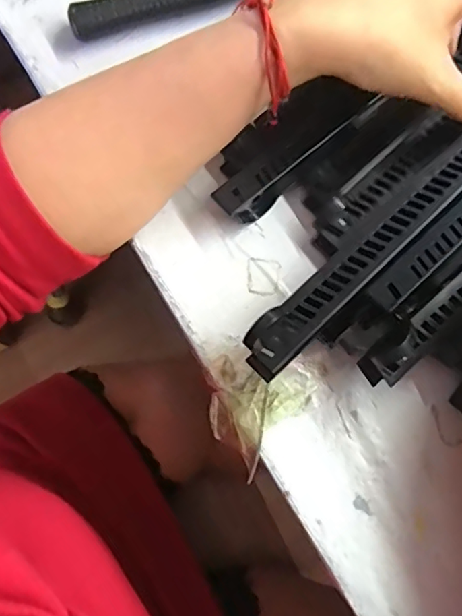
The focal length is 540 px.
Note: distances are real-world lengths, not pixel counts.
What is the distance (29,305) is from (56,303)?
66.2 cm

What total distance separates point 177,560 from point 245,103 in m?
0.387

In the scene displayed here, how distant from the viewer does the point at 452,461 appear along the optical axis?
0.283 meters

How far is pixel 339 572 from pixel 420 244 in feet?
0.570

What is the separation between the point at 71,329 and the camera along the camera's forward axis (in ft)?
3.523

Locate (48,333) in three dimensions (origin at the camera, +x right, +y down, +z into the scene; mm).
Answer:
(-355, 50, 1068)

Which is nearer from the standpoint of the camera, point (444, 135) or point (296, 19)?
point (296, 19)

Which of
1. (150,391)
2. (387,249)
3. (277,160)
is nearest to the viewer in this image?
(387,249)

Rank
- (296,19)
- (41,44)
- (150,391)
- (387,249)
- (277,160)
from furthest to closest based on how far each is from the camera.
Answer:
(150,391)
(41,44)
(277,160)
(387,249)
(296,19)

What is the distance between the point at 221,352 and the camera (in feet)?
0.986

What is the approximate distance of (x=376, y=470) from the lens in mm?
284

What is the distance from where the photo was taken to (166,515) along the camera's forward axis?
0.491 metres

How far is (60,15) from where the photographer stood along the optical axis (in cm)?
35.2

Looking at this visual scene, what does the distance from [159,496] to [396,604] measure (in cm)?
27.3

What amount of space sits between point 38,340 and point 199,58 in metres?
0.905

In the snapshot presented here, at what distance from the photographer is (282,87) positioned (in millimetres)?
260

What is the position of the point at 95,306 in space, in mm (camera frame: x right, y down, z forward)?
(-265, -4, 1077)

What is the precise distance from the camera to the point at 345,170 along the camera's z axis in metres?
0.314

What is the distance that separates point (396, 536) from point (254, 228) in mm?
184

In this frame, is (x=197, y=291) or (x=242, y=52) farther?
(x=197, y=291)

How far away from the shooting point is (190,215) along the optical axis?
1.053 feet

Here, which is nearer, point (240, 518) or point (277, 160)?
point (277, 160)

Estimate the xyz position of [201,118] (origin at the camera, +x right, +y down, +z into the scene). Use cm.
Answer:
(-1.4, -9.4, 26.6)
